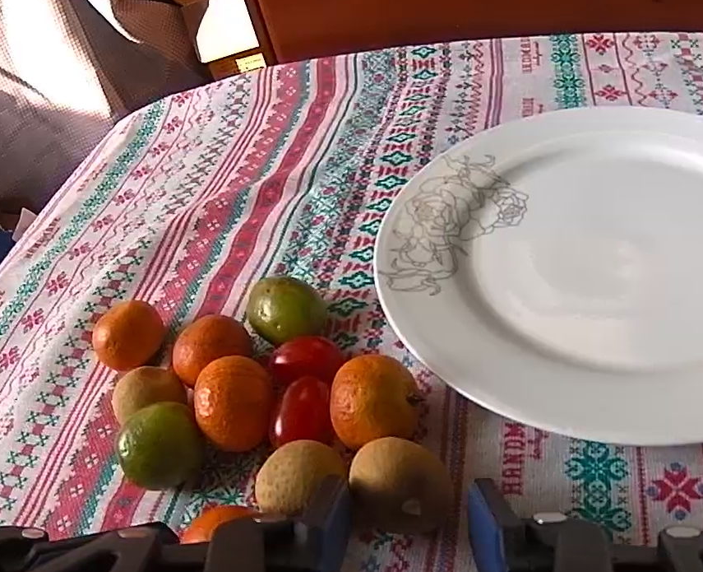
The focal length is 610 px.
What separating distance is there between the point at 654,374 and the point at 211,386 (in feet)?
0.47

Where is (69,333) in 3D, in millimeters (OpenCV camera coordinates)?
(-144, 21, 288)

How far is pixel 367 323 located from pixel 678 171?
0.16 m

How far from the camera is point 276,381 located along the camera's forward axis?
0.21 metres

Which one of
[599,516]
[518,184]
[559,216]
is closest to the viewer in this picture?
[599,516]

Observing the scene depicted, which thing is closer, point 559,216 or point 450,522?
point 450,522

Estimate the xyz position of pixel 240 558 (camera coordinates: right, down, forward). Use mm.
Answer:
(-16, 37, 79)

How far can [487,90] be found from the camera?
359 millimetres

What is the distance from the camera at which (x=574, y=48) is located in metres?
0.37

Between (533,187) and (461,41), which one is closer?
(533,187)

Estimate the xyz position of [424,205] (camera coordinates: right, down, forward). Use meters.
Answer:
(0.032, -0.036, 0.267)

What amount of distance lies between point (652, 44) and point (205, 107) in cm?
32.2

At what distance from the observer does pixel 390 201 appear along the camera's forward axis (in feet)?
0.99

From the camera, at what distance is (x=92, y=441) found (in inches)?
9.21

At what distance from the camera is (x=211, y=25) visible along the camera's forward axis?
59.1cm

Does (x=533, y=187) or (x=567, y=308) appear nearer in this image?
(x=567, y=308)

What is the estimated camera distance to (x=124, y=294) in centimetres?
30.5

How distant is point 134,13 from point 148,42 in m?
0.04

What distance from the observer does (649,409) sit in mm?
164

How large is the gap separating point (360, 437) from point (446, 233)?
107mm

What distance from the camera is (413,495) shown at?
156 millimetres

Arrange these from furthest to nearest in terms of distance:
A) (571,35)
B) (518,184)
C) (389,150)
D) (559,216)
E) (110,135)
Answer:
(110,135), (571,35), (389,150), (518,184), (559,216)
